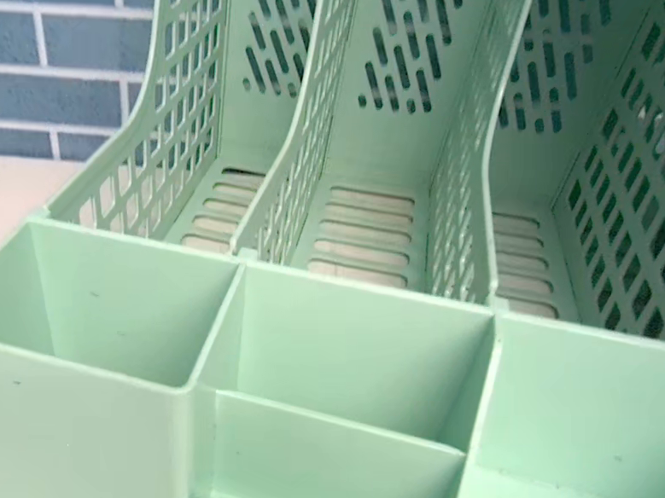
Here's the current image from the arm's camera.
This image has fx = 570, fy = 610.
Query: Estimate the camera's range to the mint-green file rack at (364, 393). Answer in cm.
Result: 21.5cm
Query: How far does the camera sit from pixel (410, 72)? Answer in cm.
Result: 42.2cm
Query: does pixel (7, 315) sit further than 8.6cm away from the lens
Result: yes
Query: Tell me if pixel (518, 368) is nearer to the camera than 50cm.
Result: yes
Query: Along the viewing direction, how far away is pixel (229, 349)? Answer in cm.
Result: 19.6cm
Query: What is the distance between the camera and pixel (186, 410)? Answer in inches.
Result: 6.0in
